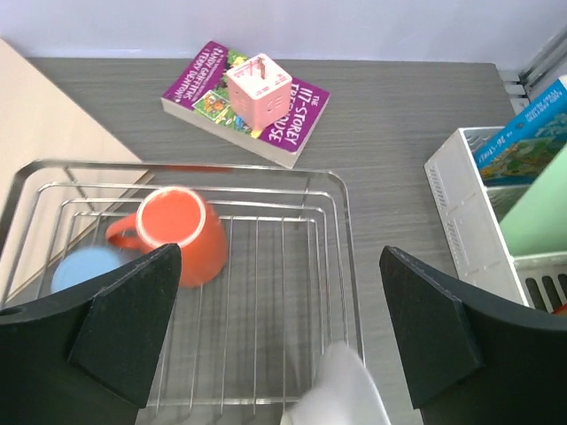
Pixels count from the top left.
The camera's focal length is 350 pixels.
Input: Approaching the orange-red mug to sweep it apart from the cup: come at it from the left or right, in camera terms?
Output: Left
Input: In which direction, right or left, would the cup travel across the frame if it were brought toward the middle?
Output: Right
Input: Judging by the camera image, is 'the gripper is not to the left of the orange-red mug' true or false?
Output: True
